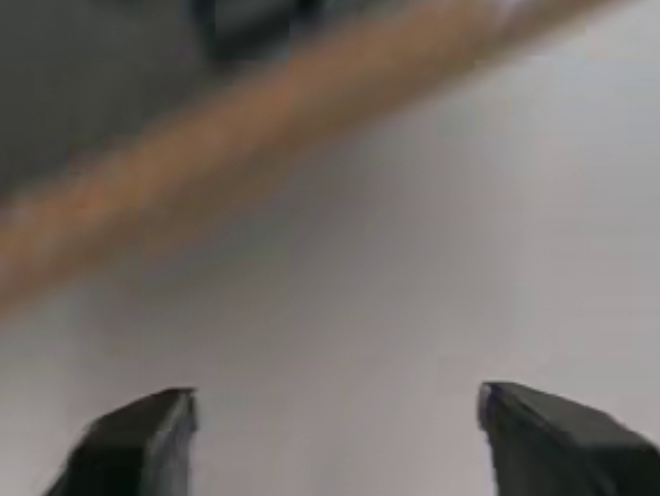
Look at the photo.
[request] Can you see whether pixel (x=633, y=480) or pixel (x=177, y=163) is farther from the camera?
[reply] pixel (x=177, y=163)
[request] What's the camera's distance to pixel (x=193, y=107)? (in centimetres)
[reply] 12.0 cm
[request] What's the length of the vector from pixel (x=633, y=480) to pixel (x=330, y=91)? (in centimetres)
[reply] 6.4 cm
[request] Find the depth of pixel (x=63, y=117). (in centimetres)
[reply] 12.4 cm
[request] Not the pixel distance, the real one: how far is pixel (x=63, y=117) from pixel (x=202, y=156)? (in centimetres)
[reply] 2.2 cm
